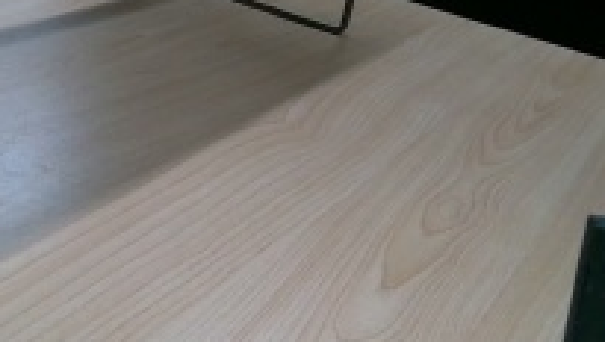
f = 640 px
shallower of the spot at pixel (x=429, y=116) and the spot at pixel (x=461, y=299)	The spot at pixel (x=461, y=299)
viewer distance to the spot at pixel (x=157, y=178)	37.3 cm
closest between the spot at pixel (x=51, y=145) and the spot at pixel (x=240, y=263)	The spot at pixel (x=240, y=263)
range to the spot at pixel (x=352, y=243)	35.4 cm
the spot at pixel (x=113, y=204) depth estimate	34.1 cm
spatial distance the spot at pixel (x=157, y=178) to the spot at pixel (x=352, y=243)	11.8 cm
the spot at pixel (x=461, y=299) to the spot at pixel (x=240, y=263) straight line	11.1 cm
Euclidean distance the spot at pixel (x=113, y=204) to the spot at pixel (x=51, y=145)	7.5 cm
